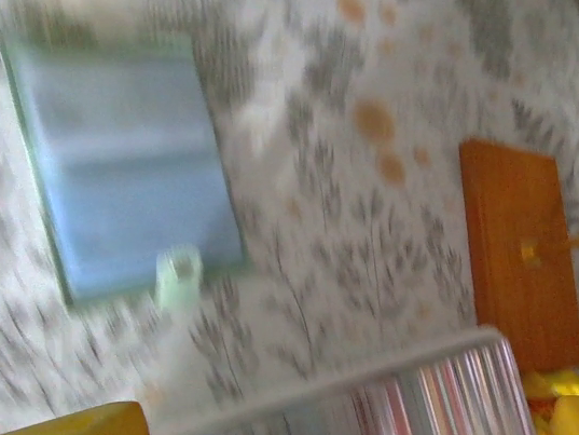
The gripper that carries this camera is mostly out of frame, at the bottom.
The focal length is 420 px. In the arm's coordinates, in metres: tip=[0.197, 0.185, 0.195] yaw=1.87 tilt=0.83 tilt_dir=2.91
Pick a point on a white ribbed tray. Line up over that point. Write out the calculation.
White ribbed tray: at (428, 421)
Where the gripper would land: (199, 389)
Error right in the picture ≈ 0.124 m
Error up in the picture ≈ -0.022 m
Picture right, in the arm's axes = (cos(yaw), sin(yaw)) = (cos(1.87), sin(1.87)) = (-0.295, 0.956)
Picture up, in the arm's axes = (-sin(yaw), cos(yaw)) = (-0.956, -0.295)
Move = error right × picture right + error up × picture up = 0.124 × (-0.295, 0.956) + (-0.022) × (-0.956, -0.295) = (-0.016, 0.125) m
New position = tip + move = (0.197, 0.185) + (-0.016, 0.125) = (0.181, 0.310) m
Length of the move = √((-0.016)² + 0.125²) = 0.126 m
Lined up before the move (within 0.02 m)? 0.126 ≥ 0.02, so no
